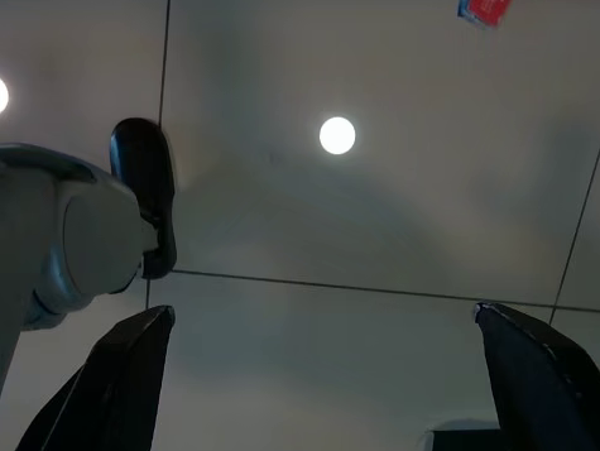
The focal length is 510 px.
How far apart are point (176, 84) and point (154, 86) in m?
0.026

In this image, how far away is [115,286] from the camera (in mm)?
339

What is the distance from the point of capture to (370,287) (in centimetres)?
68.1

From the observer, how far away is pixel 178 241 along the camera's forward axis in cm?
64.2

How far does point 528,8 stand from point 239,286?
1.610 ft

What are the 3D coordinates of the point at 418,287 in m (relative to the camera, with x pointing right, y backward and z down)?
(0.158, -0.685, 0.083)

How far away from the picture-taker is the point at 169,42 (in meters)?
0.594

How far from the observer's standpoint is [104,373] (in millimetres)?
79

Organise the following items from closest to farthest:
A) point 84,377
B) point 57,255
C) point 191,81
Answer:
point 84,377 < point 57,255 < point 191,81

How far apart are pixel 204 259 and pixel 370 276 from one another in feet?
0.722

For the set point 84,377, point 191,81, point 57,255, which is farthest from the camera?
point 191,81

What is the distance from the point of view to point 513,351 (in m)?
0.096

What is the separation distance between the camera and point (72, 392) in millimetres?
75

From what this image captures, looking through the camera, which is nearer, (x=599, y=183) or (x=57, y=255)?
(x=57, y=255)

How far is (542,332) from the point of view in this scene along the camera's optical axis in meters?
0.096

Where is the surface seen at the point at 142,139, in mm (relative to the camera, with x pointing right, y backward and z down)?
(-186, -595, -100)

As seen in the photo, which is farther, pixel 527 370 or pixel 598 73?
pixel 598 73

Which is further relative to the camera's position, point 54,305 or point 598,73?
point 598,73

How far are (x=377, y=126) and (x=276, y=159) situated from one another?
0.433 feet

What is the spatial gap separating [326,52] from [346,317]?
0.338 meters

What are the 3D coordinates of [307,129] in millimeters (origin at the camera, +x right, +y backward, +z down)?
(8, -631, -117)

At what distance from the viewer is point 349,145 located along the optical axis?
63.6 centimetres

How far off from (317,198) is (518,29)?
31.7 cm
